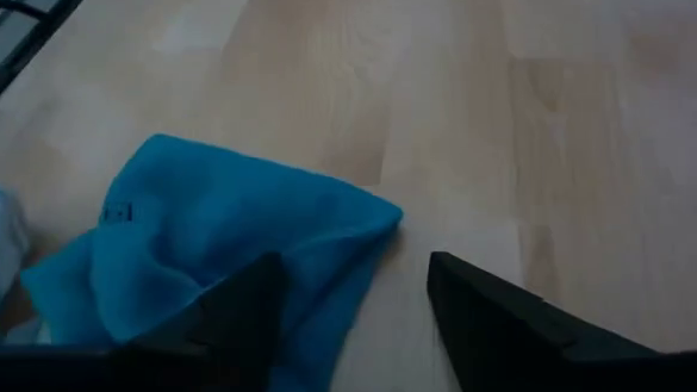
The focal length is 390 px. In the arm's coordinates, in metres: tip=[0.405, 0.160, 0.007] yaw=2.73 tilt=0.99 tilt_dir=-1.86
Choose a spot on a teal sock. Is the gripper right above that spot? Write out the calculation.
Teal sock: pixel (213, 254)
Spot straight below the gripper: (357, 270)
Offset right in the image ≈ -0.039 m
Offset up in the image ≈ 0.002 m
Image right, in the arm's axes = (cos(yaw), sin(yaw)) = (cos(2.73), sin(2.73)) = (-0.916, 0.400)
Image up, in the arm's axes = (-sin(yaw), cos(yaw)) = (-0.400, -0.916)
Move = offset right × image right + offset up × image up = -0.039 × (-0.916, 0.400) + 0.002 × (-0.400, -0.916) = (0.035, -0.017) m
Goal = tip + move = (0.405, 0.160) + (0.035, -0.017) = (0.440, 0.143) m
Length of the move = √(0.035² + (-0.017)²) = 0.039 m
Lined up (within 0.02 m)? 0.039 ≥ 0.02, so no
